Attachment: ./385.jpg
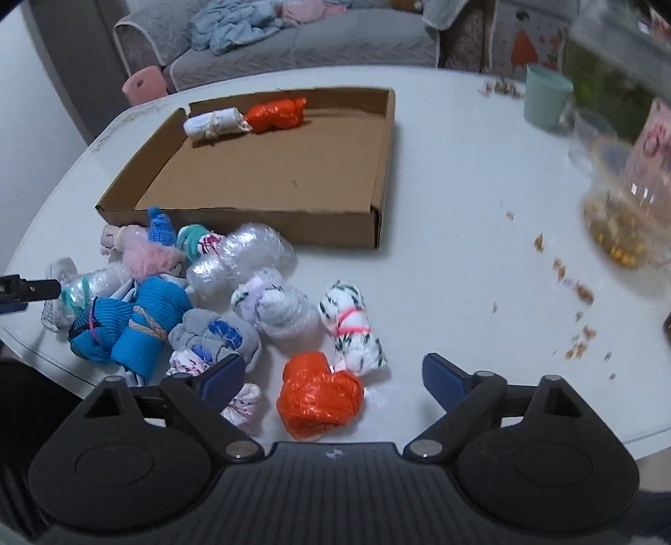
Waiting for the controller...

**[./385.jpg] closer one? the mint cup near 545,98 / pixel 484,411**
pixel 484,411

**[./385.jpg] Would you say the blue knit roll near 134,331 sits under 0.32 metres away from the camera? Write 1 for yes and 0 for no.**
1

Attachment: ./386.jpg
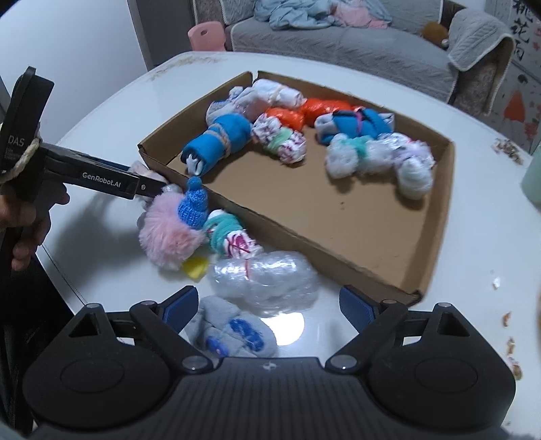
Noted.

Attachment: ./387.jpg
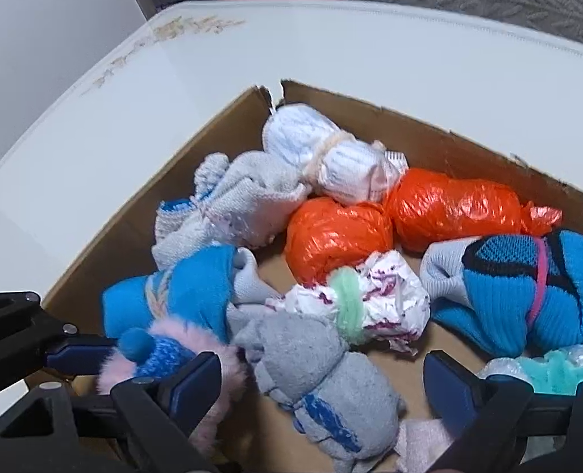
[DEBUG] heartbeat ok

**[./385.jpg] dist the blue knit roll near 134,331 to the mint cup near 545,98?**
roughly 0.515 metres

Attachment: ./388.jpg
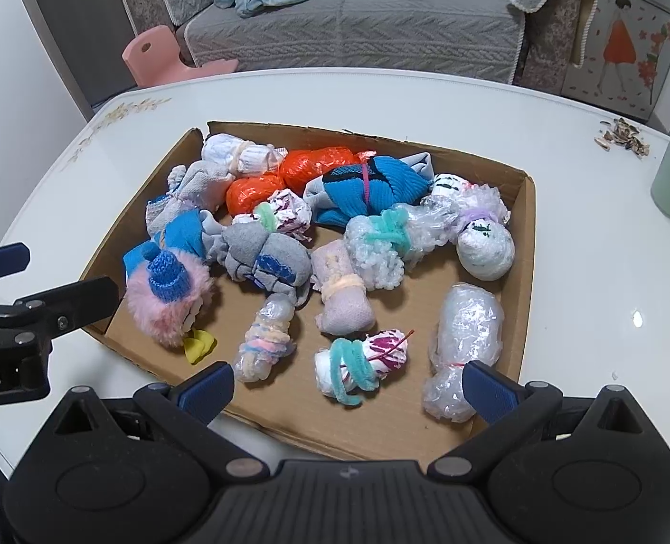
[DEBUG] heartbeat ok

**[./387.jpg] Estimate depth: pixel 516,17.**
roughly 0.817 metres

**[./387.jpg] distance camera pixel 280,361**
roughly 0.153 metres

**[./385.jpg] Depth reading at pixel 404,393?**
roughly 0.189 metres

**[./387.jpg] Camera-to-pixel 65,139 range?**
roughly 0.424 metres

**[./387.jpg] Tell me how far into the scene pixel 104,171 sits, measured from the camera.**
roughly 0.353 metres

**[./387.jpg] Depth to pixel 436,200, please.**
roughly 0.190 metres

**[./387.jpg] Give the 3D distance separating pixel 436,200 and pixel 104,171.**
roughly 0.290 metres

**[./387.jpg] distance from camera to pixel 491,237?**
roughly 0.160 metres

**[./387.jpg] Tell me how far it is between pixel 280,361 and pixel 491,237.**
roughly 0.098 metres

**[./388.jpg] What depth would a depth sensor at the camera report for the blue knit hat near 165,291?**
roughly 0.216 metres

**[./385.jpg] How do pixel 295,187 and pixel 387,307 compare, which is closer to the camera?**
pixel 387,307

